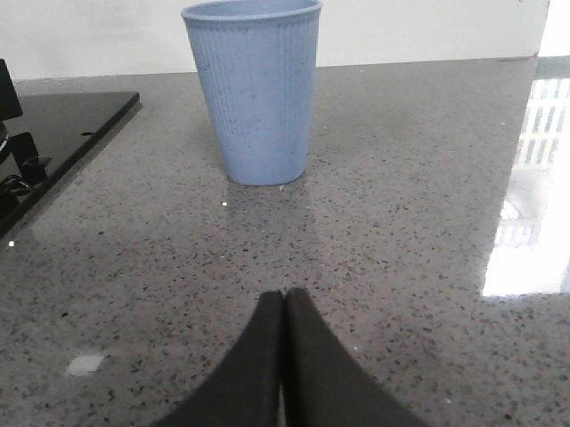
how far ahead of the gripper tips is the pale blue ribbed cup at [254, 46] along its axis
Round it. 6 in
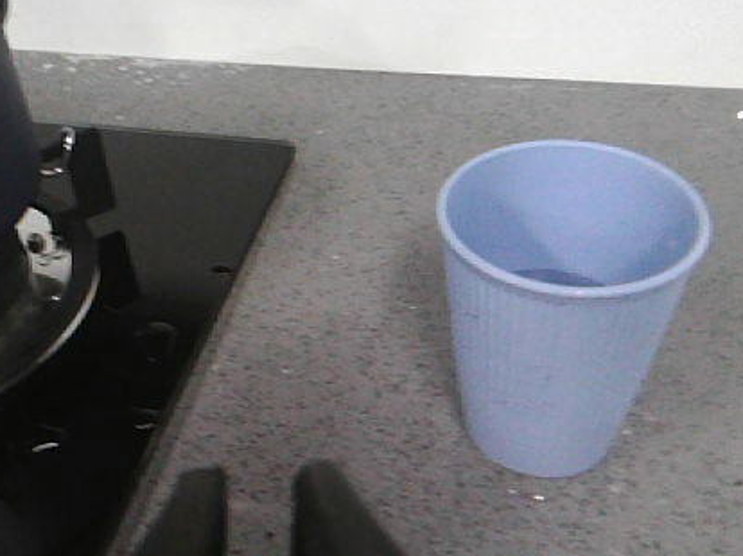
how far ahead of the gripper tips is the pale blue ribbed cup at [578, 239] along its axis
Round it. 8 in
